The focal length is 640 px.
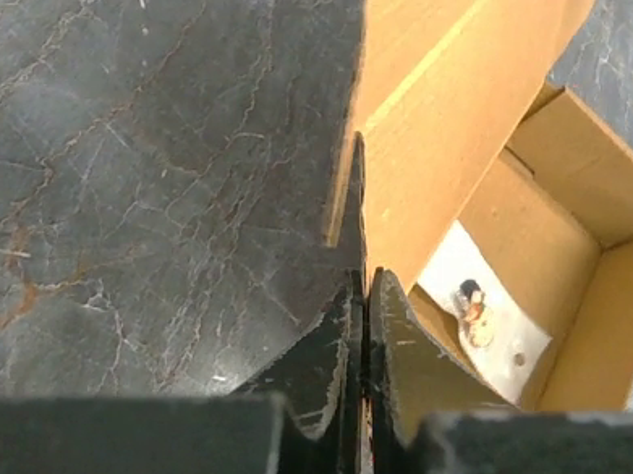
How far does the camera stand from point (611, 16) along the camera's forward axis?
451mm

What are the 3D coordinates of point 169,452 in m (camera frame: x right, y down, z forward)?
(-0.007, 0.011, 0.033)

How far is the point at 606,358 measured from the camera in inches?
11.22

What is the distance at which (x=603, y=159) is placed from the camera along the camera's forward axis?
0.300m

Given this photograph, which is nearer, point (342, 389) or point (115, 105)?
point (342, 389)

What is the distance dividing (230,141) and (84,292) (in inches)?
3.04

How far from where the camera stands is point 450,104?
0.560 feet

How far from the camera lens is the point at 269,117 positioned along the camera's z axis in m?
0.258

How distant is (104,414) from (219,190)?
20.7cm

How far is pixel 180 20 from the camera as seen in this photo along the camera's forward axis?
243mm

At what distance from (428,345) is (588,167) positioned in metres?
0.246

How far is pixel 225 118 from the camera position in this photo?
0.808 feet

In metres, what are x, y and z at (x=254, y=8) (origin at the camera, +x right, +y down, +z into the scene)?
(-0.025, -0.096, 0.264)

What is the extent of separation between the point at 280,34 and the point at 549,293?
184mm

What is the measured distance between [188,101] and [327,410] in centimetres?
18.6

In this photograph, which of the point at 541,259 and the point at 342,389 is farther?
the point at 541,259

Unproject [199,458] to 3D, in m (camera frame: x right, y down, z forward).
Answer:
(-0.006, 0.011, 0.033)

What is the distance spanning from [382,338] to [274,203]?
15.5cm

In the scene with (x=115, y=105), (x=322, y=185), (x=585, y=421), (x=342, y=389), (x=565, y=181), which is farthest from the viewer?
(x=565, y=181)

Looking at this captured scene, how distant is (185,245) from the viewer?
22.7 centimetres

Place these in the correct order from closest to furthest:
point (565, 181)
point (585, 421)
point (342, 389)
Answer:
1. point (585, 421)
2. point (342, 389)
3. point (565, 181)

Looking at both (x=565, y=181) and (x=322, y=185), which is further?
(x=565, y=181)

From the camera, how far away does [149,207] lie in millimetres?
222
